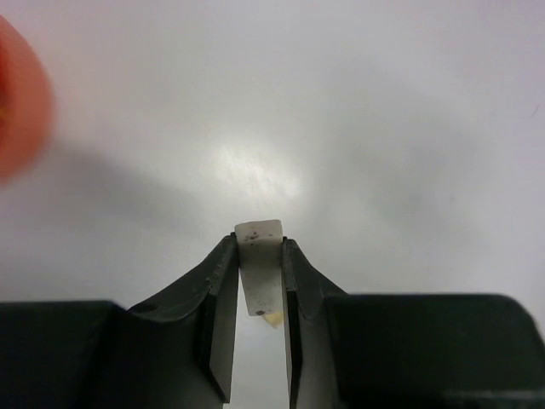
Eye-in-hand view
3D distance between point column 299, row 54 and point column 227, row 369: 31.2 centimeters
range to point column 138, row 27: 29.7 centimeters
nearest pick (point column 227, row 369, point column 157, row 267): point column 227, row 369
